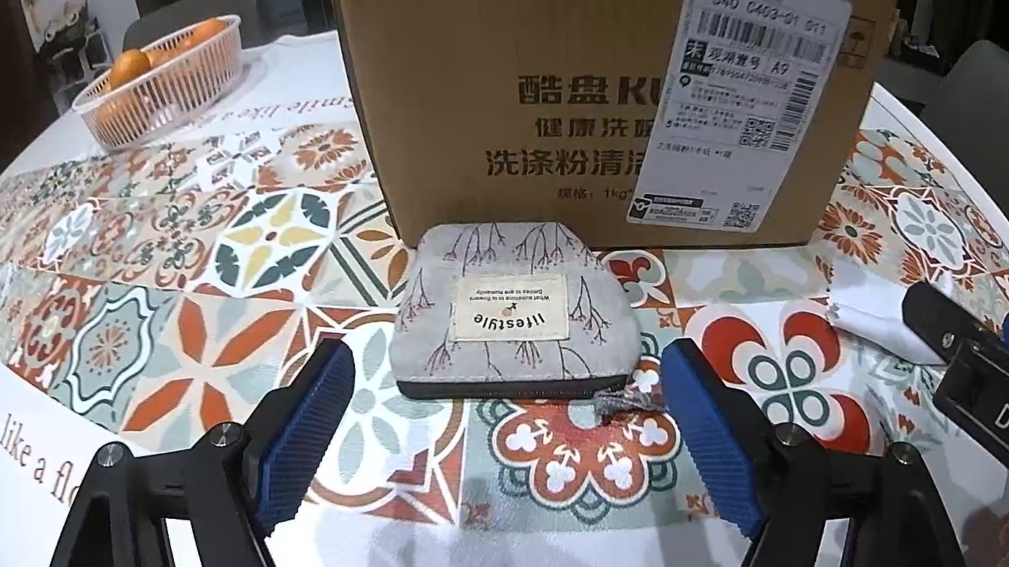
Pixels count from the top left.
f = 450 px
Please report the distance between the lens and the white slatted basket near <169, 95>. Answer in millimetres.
Maybe 378 millimetres.

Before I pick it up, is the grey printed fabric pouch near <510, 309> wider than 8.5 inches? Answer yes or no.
No

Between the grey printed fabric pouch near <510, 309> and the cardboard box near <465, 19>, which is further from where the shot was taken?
The grey printed fabric pouch is deeper.

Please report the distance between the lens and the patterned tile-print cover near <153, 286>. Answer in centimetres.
22.2 centimetres or so.

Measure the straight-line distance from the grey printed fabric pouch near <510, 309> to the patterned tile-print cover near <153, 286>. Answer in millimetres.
I get 233 millimetres.

